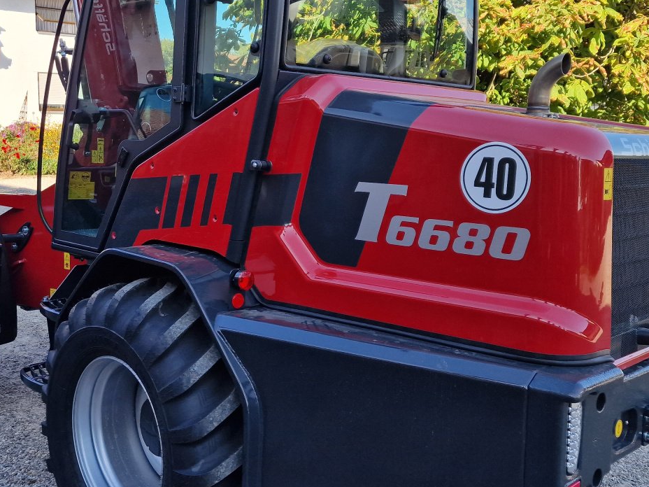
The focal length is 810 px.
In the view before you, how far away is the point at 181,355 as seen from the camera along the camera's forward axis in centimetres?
258

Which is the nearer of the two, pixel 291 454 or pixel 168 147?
pixel 291 454

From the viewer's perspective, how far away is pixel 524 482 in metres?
2.21

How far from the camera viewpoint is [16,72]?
24.3 m

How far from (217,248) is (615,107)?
5645 mm

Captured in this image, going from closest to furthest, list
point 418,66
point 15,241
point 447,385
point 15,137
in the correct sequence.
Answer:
point 447,385, point 418,66, point 15,241, point 15,137

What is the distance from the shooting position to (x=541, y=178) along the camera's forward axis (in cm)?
224

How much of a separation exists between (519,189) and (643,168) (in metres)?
0.60

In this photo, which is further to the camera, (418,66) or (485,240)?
(418,66)

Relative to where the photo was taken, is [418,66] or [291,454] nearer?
[291,454]

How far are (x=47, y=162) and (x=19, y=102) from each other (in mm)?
11277

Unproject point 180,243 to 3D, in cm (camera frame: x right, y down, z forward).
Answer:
(-54, 0, 298)

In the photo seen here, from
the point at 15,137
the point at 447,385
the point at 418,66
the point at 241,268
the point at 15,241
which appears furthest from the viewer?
the point at 15,137

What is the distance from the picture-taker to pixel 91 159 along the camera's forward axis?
3653 mm

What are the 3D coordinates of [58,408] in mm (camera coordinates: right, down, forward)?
(-1001, 620, 2995)

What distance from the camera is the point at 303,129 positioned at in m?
2.62

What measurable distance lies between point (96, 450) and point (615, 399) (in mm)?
1835

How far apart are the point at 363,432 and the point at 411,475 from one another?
0.18 meters

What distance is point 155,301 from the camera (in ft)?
8.79

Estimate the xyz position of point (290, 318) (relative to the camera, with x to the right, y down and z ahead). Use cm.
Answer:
(-11, 24, 259)

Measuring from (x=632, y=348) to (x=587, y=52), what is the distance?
16.4 feet

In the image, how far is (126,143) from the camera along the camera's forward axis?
3314 millimetres

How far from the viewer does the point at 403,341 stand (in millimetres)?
2397
